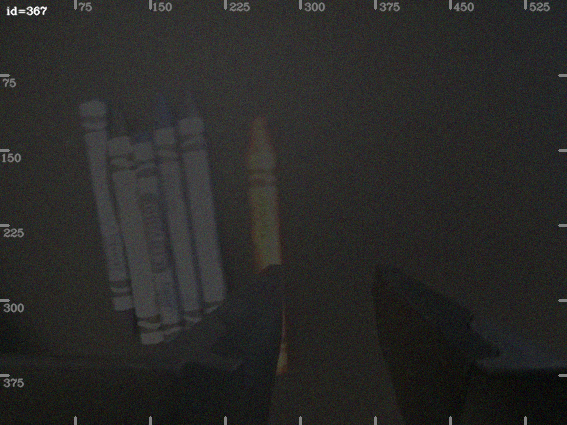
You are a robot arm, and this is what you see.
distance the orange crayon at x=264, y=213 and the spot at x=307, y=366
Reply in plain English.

Estimated: 0.055 m.

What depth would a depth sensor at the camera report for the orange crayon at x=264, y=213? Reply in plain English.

0.125 m or so.

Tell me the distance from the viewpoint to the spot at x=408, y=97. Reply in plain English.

Estimated at 0.121 m.

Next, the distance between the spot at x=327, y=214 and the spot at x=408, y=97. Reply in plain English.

They're about 0.045 m apart.

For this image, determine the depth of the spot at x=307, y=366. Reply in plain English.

Estimated at 0.131 m.

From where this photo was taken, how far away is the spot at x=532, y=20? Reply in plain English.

I'd estimate 0.116 m.

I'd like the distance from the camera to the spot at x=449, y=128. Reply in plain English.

0.121 m, roughly.

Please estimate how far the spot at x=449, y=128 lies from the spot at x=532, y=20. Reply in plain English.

Around 0.040 m, point to point.

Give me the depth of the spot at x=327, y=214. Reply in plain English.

Depth: 0.126 m.

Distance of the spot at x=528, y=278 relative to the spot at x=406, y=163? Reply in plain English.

Somewhere around 0.054 m.

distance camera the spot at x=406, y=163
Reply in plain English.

0.123 m.

